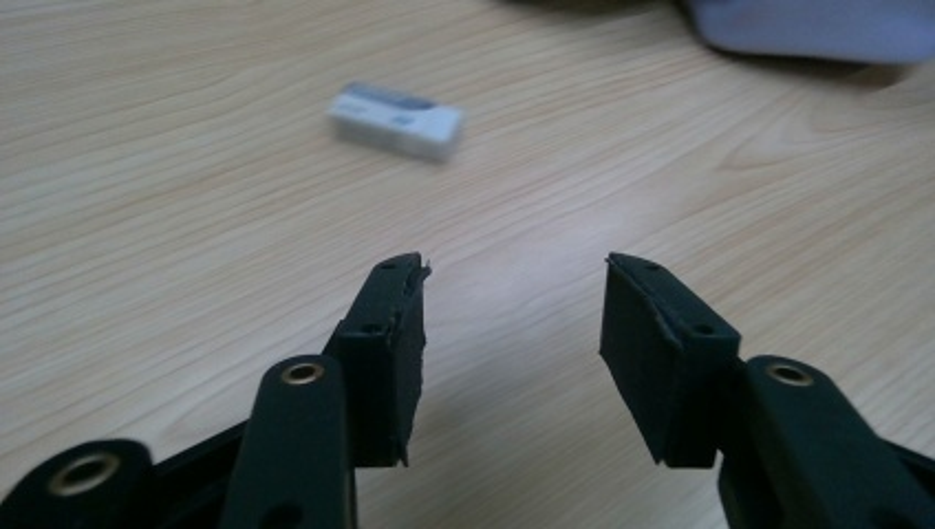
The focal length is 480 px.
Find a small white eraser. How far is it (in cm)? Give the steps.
Location: (384, 117)
Edges: (333, 105), (457, 136)
Size in the image = √((457 − 333)² + (136 − 105)²) = 128 px
Physical size ≈ 4.4 cm
Depth = focal length × physical size / size in the image = 480 × 4.4 / 128 = 16.5 cm
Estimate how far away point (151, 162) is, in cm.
16.2
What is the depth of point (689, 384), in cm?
7.0
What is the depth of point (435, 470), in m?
0.11
